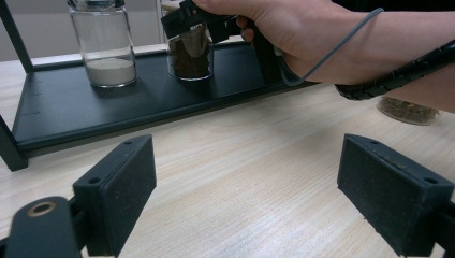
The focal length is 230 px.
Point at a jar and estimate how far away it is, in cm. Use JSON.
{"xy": [99, 15], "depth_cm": 23.4}
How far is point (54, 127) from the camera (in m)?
0.207
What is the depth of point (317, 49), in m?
0.181
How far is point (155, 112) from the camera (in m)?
0.227
